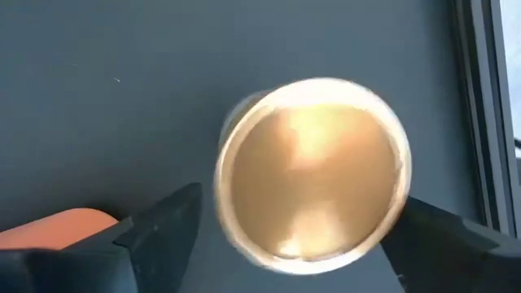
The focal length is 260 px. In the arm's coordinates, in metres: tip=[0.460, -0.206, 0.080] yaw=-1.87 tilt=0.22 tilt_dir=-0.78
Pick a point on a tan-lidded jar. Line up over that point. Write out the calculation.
Tan-lidded jar: at (312, 183)
Where the gripper would land: (286, 192)
Error right in the picture ≈ 0.002 m
Error up in the picture ≈ 0.012 m
Picture right, in the arm's axes = (cos(yaw), sin(yaw)) = (cos(-1.87), sin(-1.87)) = (-0.295, -0.956)
Picture up, in the arm's axes = (-sin(yaw), cos(yaw)) = (0.956, -0.295)
Move = error right * picture right + error up * picture up = 0.002 * (-0.295, -0.956) + 0.012 * (0.956, -0.295) = (0.011, -0.005) m
New position = tip + move = (0.460, -0.206) + (0.011, -0.005) = (0.471, -0.211) m
Distance to move = sqrt(0.011^2 + (-0.005)^2) = 0.012 m
Already lined up (within 0.02 m)? 0.012 < 0.02, so yes
